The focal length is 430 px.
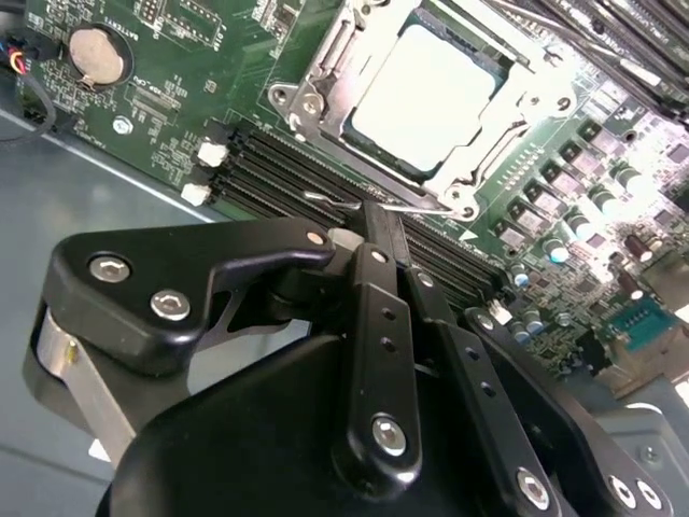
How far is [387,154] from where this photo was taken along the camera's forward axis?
17.3cm

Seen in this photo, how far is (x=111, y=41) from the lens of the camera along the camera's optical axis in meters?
0.157

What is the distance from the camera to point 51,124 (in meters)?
0.165

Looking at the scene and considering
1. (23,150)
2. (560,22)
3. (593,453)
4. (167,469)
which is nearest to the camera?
(167,469)

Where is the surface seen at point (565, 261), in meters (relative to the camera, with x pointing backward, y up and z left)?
(-0.201, -0.002, -0.105)

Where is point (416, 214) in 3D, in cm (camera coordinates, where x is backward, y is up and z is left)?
(-19.3, 1.9, -3.3)

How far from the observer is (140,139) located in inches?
7.20

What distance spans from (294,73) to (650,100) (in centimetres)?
13.3

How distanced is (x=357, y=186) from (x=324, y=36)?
2.40 inches

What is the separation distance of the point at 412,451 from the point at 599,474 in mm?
42

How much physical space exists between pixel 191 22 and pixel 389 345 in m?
0.142

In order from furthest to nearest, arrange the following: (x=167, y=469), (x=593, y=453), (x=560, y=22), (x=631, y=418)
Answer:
1. (x=631, y=418)
2. (x=560, y=22)
3. (x=593, y=453)
4. (x=167, y=469)

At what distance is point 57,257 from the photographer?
0.069 m

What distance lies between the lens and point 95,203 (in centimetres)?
16.8

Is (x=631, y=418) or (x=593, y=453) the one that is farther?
(x=631, y=418)

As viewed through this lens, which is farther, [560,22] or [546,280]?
[546,280]

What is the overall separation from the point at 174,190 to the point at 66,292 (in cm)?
13.7

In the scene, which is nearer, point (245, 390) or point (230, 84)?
point (245, 390)

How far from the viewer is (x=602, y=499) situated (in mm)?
74

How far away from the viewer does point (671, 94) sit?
0.154m

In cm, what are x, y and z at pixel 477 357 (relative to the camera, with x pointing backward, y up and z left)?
(-9.3, -2.2, -2.9)

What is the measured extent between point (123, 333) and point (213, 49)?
0.132 metres

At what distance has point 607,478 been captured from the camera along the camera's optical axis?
78mm
